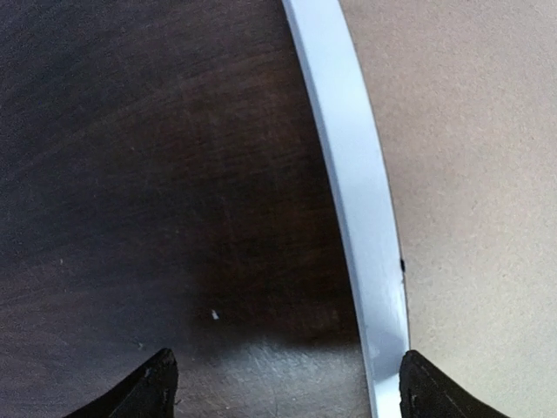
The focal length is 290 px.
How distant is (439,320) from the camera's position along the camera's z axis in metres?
0.10

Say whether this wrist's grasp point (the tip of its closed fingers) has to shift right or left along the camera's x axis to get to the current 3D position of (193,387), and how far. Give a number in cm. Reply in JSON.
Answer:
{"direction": "left", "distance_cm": 4.2}

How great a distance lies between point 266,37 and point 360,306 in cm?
9.9

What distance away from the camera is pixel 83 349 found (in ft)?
0.35

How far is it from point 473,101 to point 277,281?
0.337 ft

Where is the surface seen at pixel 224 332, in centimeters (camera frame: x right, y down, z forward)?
(-2.4, 4.5, 10.7)

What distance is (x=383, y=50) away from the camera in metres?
0.09

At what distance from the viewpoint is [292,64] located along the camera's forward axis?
9.2 centimetres

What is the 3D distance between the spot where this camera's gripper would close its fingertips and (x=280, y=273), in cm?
3.5

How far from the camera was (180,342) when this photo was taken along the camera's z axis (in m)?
0.11

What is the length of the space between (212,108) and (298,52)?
0.116 ft

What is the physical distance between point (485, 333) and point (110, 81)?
0.625 feet

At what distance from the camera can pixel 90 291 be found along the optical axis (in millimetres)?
103

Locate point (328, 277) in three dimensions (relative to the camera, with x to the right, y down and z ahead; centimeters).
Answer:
(1.5, 2.2, 10.4)

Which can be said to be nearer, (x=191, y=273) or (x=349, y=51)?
(x=349, y=51)

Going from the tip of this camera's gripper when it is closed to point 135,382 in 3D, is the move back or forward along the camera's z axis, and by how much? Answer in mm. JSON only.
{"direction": "back", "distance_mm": 26}

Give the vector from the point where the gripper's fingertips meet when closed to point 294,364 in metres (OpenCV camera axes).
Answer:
(0.002, 0.007, 0.017)

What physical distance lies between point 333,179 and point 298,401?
0.10 metres

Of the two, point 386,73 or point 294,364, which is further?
point 294,364

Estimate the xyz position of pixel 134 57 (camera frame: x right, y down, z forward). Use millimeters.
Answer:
(-57, -61, 89)

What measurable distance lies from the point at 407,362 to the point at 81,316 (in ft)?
0.44

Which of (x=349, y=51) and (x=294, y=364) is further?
(x=294, y=364)

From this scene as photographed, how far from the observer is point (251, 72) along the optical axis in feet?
0.30

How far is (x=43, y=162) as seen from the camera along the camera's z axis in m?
0.09

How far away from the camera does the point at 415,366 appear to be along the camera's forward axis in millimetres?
81
